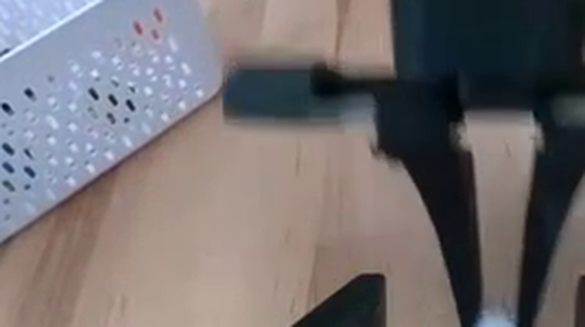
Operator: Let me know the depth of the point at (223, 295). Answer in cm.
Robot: 31.0
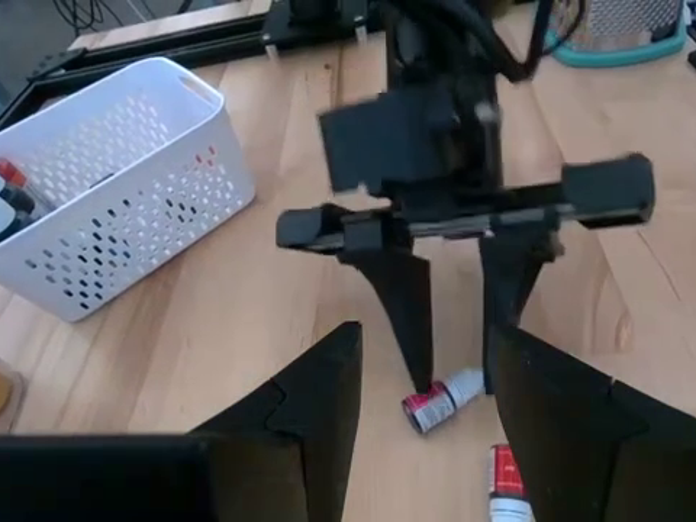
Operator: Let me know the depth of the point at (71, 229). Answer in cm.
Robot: 30.1
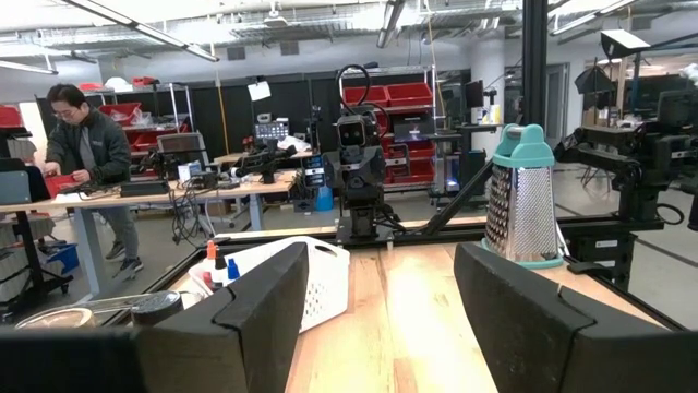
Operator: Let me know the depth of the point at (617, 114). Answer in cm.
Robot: 412.2
